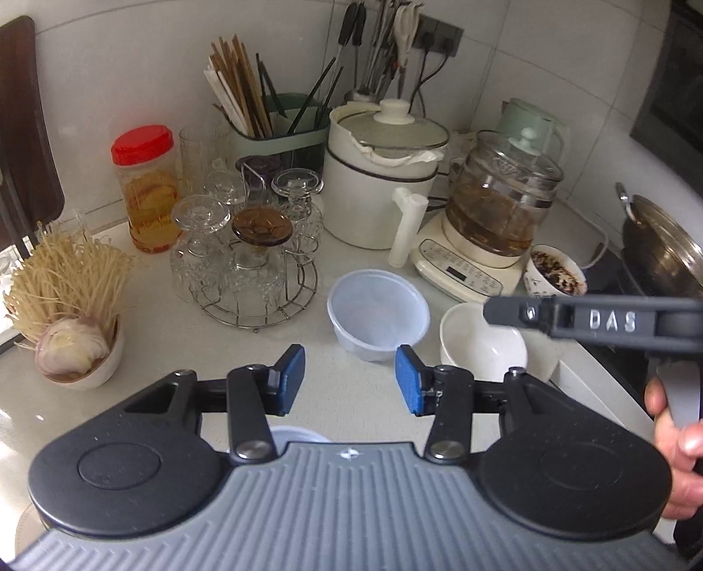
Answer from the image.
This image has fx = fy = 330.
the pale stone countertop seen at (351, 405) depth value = 33 centimetres
